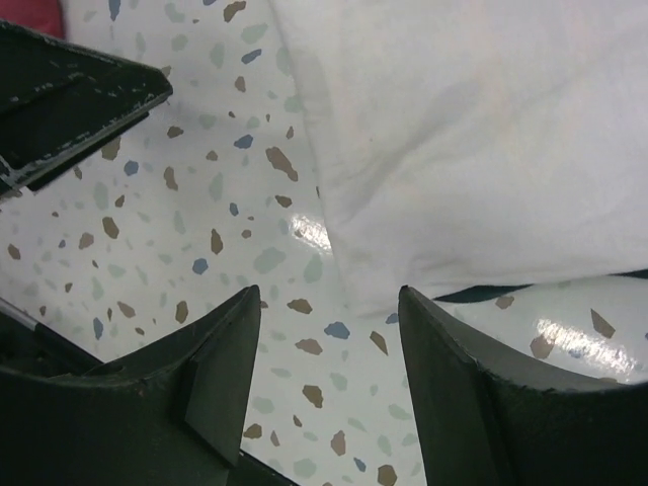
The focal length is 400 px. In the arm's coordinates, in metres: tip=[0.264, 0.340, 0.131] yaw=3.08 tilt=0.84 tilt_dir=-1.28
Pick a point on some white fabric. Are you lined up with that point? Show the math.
White fabric: pixel (478, 132)
Spot straight below the gripper: (395, 259)
Error right in the picture ≈ 0.048 m
Error up in the picture ≈ 0.076 m
Picture right, in the arm's axes = (cos(yaw), sin(yaw)) = (cos(3.08), sin(3.08)) = (-0.998, 0.062)
Picture up, in the arm's axes = (-sin(yaw), cos(yaw)) = (-0.062, -0.998)
Move = error right × picture right + error up × picture up = 0.048 × (-0.998, 0.062) + 0.076 × (-0.062, -0.998) = (-0.053, -0.073) m
Goal = tip + move = (0.264, 0.340) + (-0.053, -0.073) = (0.211, 0.267) m
Length of the move = √((-0.053)² + (-0.073)²) = 0.090 m
Lined up (within 0.02 m)? 0.090 ≥ 0.02, so no
